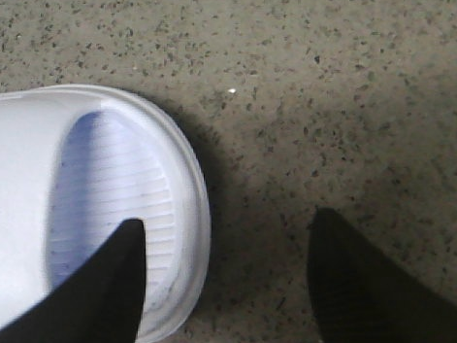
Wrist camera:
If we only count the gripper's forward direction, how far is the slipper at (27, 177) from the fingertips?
43 millimeters.
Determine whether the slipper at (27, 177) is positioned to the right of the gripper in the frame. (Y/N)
N.
